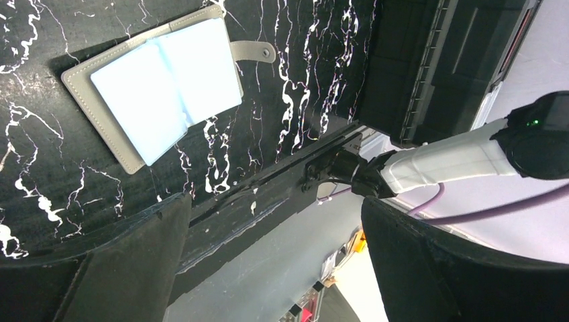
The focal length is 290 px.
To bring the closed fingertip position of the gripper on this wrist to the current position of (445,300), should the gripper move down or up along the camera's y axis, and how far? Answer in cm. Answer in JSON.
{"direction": "down", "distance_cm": 1.8}

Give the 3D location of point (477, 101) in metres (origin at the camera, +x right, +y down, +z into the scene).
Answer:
(0.317, -0.100, 0.460)

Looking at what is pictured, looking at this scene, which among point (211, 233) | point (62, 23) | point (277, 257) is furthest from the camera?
point (277, 257)

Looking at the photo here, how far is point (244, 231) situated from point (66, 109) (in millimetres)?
321

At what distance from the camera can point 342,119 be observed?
584 mm

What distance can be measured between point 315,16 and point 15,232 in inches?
16.12

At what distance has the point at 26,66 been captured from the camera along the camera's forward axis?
202 millimetres

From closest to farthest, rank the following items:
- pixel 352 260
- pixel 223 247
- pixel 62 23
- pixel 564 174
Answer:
1. pixel 62 23
2. pixel 564 174
3. pixel 223 247
4. pixel 352 260

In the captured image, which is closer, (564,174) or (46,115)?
(46,115)

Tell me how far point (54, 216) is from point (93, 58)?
14.7cm

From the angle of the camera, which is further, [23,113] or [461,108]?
[461,108]

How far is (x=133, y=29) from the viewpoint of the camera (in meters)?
0.24

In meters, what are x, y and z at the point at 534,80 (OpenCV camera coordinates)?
(0.502, -0.165, 0.564)

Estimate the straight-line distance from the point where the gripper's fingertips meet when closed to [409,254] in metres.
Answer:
0.07

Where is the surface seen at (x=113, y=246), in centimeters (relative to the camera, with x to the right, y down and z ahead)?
(-4.6, 2.3, 8.0)

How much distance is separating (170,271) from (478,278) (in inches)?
4.30

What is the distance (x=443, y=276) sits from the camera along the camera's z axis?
0.247ft

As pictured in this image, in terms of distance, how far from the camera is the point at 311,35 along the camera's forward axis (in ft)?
1.35

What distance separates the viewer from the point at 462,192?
2.446 ft

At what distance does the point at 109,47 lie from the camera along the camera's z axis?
23.6cm

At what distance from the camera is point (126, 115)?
241mm

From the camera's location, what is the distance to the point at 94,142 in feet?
0.84

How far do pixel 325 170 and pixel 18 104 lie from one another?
1.580 ft

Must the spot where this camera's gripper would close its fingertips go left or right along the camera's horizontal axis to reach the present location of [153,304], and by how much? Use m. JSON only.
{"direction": "left", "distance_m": 0.044}

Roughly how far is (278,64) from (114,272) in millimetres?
350

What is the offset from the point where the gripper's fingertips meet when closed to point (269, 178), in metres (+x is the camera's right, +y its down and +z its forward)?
(-0.014, 0.006, 0.333)

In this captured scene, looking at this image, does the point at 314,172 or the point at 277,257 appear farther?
the point at 277,257
